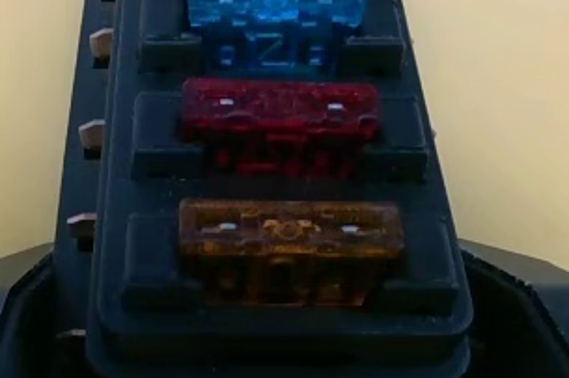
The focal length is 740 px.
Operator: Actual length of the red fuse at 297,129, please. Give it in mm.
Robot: 20 mm.
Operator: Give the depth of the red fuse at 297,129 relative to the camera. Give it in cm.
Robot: 7.5 cm.
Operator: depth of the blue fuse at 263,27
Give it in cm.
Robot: 8.7 cm.
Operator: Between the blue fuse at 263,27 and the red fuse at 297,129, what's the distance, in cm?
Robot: 1.8 cm.
